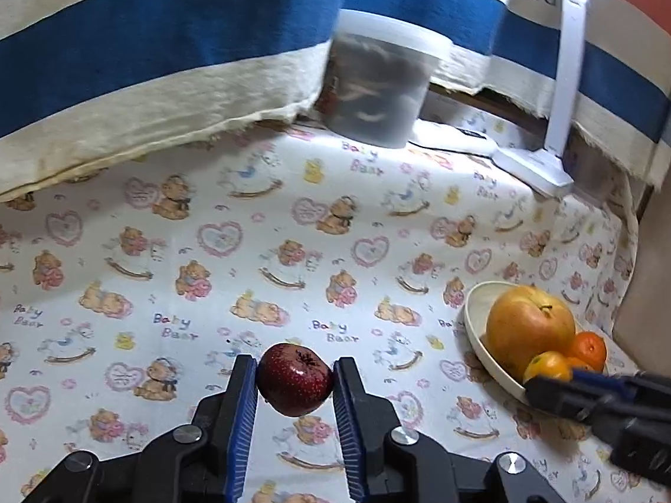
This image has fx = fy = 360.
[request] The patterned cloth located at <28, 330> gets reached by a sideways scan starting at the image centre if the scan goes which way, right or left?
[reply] left
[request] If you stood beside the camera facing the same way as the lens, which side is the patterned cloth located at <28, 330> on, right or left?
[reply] left
